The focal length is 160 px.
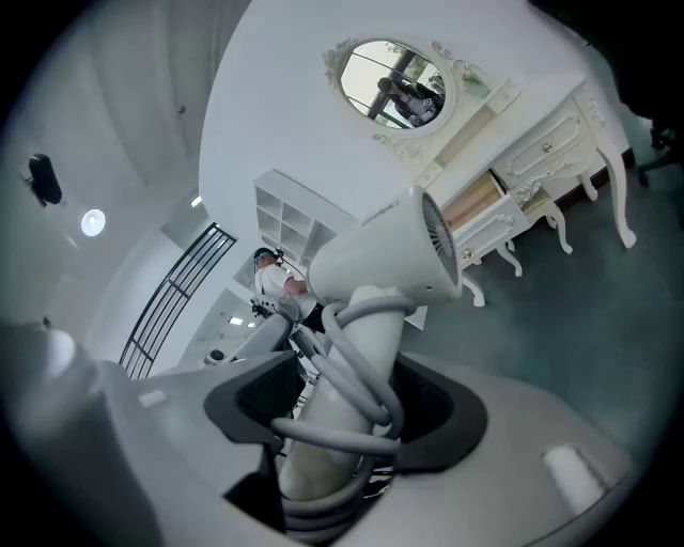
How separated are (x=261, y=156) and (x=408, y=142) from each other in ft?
4.109

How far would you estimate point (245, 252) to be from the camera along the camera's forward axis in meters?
2.932

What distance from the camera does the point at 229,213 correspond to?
2292mm

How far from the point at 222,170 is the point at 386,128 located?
6.440 feet

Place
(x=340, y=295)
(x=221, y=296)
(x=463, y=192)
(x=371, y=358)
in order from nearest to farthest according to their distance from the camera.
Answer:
(x=371, y=358) → (x=340, y=295) → (x=463, y=192) → (x=221, y=296)

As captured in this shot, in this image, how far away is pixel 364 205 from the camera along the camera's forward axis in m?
1.230

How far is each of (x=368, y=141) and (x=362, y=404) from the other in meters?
1.122

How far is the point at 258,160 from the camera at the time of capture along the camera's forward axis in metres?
1.237

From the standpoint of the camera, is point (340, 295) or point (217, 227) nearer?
point (340, 295)

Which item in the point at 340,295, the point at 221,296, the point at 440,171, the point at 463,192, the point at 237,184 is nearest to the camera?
the point at 340,295

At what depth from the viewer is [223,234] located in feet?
9.785

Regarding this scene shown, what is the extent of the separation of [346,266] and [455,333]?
1.231m

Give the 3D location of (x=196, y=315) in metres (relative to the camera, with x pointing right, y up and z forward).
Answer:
(-2.652, -0.781, 2.277)

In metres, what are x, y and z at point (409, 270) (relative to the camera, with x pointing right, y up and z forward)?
(0.040, 0.001, 0.091)

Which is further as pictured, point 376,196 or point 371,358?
point 376,196

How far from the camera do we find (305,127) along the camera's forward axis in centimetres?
84.9

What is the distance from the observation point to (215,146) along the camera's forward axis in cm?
122.7

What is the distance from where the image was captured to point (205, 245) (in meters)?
2.769

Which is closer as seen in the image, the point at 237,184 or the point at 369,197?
the point at 369,197

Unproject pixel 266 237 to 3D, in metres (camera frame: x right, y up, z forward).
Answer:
(-0.925, 0.426, 1.836)

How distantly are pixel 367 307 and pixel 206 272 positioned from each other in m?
3.683

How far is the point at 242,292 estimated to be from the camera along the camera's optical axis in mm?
2689

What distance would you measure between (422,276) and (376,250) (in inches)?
1.25
